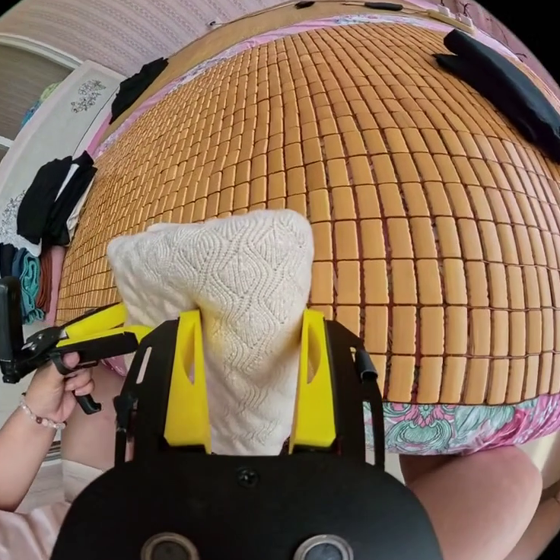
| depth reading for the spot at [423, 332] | 14.3cm. |
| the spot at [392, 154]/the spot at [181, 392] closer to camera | The spot at [181, 392]. |
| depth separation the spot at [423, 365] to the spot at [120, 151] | 37.1cm. |
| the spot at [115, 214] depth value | 38.4cm. |
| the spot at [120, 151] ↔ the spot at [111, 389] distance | 70.7cm. |
